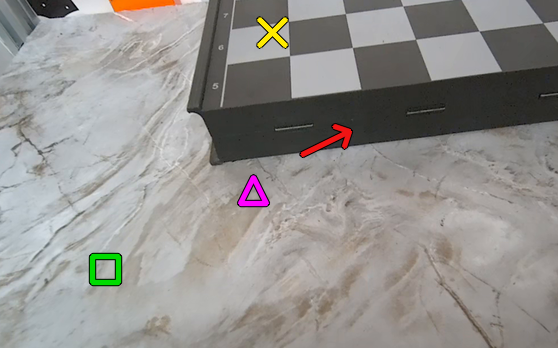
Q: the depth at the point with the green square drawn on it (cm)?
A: 21.5 cm
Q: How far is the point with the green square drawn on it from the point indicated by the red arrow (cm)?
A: 15.4 cm
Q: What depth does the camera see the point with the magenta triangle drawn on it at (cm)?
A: 23.1 cm
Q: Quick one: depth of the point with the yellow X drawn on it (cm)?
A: 26.0 cm
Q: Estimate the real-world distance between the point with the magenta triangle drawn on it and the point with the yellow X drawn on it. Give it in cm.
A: 10.0 cm
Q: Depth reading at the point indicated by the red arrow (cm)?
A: 22.9 cm
